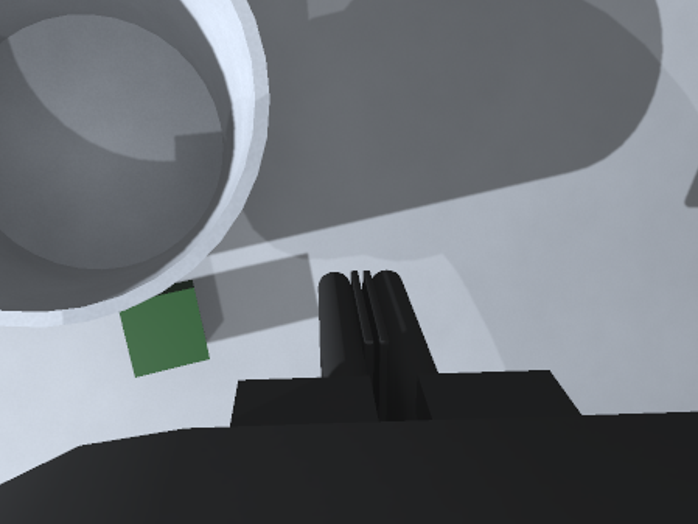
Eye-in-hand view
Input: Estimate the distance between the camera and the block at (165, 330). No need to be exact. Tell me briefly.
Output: Close to 180mm.
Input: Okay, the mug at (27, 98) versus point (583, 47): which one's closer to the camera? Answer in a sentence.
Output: The mug at (27, 98) is nearer.
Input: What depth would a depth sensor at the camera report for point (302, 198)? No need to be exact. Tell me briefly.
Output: Around 214mm.
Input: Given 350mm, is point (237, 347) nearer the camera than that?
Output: Yep.
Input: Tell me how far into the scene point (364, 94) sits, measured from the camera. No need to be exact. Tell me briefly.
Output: About 218mm.
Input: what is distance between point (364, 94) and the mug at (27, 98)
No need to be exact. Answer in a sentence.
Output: They're about 117mm apart.
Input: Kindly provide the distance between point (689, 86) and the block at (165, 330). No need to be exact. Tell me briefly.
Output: Looks like 239mm.
